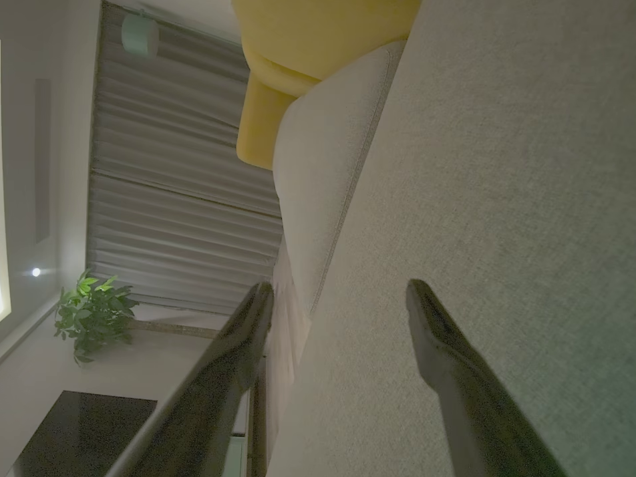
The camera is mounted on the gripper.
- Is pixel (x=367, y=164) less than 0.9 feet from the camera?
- no
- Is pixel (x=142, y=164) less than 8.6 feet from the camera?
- no
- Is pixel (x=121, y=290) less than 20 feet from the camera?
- yes
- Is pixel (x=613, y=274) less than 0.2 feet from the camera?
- no
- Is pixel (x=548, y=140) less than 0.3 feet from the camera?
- no
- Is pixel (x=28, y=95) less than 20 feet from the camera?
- yes
